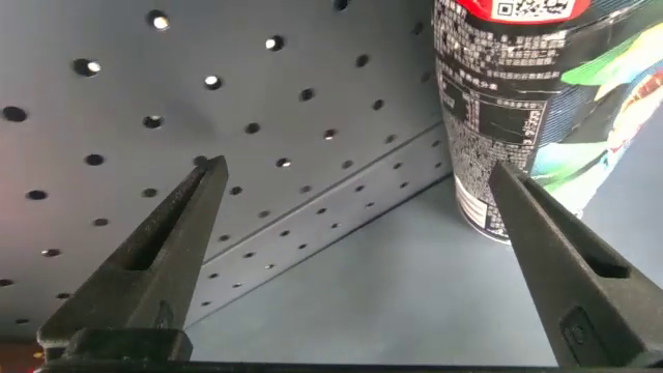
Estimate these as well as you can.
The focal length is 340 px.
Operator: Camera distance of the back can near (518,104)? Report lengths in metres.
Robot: 0.099 metres
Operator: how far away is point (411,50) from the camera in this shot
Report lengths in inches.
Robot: 5.5 inches
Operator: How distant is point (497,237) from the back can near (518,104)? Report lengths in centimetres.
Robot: 11.0 centimetres
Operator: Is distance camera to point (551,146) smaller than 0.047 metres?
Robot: no
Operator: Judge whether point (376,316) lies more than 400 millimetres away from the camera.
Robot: no
